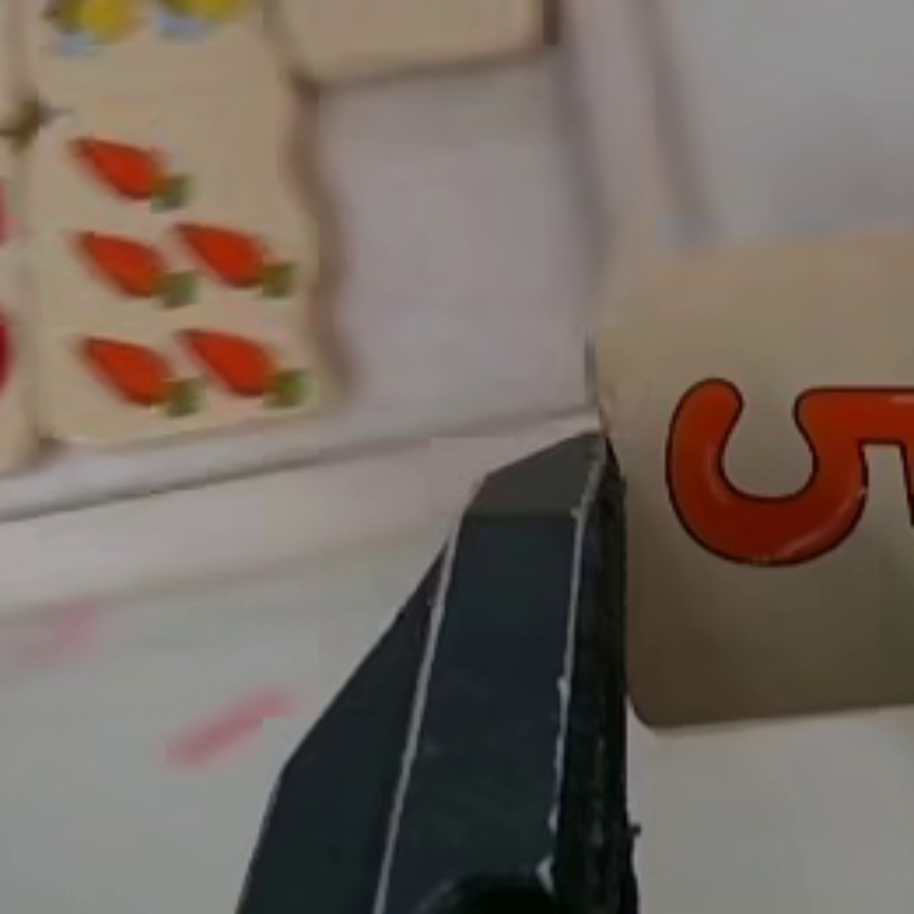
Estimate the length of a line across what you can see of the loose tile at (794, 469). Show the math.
Real span ≈ 3.5 cm
Edges: (773, 238), (818, 713)
Span in pixels = √((818 − 773)² + (713 − 238)²) = 477 px
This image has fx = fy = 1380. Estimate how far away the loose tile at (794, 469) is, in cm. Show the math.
Depth = focal length × real span / span in pixels = 1380 × 3.5 / 477 = 10.1 cm
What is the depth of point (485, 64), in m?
0.15
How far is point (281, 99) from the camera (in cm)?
14.2
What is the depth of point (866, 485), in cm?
9.7
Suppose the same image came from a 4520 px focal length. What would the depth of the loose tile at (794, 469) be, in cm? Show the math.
Depth = focal length × real span / span in pixels = 4520 × 3.5 / 477 = 33.2 cm
